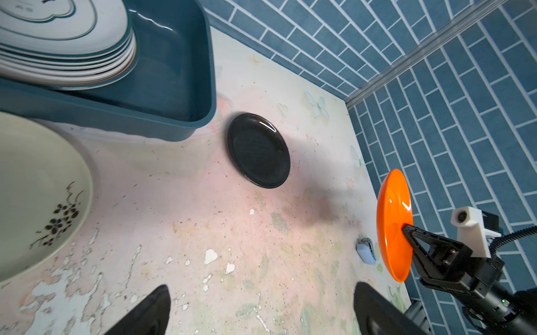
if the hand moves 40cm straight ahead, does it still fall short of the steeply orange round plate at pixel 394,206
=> nope
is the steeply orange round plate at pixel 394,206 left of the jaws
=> nope
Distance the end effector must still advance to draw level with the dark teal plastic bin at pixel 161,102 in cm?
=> about 25.3cm
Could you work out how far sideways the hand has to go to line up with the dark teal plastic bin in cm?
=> left by 15.1cm
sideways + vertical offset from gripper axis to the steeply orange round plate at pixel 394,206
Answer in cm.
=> right by 21.5cm, down by 7.7cm
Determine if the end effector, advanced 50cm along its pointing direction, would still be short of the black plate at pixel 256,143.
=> nope
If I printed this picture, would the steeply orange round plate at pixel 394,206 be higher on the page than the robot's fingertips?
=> yep
